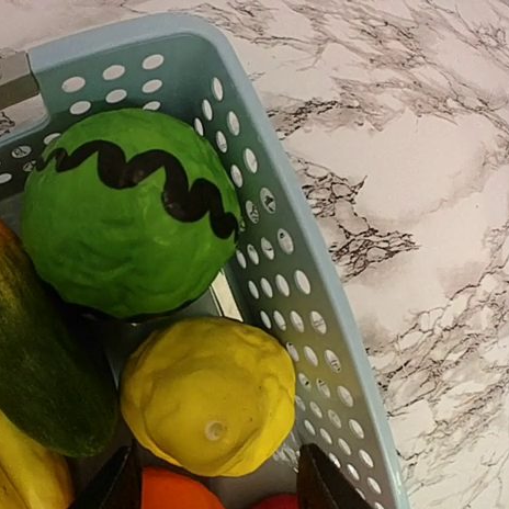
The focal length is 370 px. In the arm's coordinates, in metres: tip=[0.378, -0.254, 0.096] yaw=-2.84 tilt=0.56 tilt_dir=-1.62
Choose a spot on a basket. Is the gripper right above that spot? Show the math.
Basket: at (170, 65)
Spot straight below the gripper: (217, 461)
Error right in the picture ≈ -0.012 m
Error up in the picture ≈ 0.132 m
Picture right, in the arm's axes = (cos(yaw), sin(yaw)) = (cos(-2.84), sin(-2.84)) = (-0.955, -0.297)
Picture up, in the arm's axes = (-sin(yaw), cos(yaw)) = (0.297, -0.955)
Move = error right · picture right + error up · picture up = -0.012 · (-0.955, -0.297) + 0.132 · (0.297, -0.955) = (0.051, -0.122) m
Target = tip + move = (0.378, -0.254) + (0.051, -0.122) = (0.429, -0.376) m
Distance to move = √(0.051² + (-0.122)²) = 0.132 m
Lined up (within 0.02 m)? 0.132 ≥ 0.02, so no
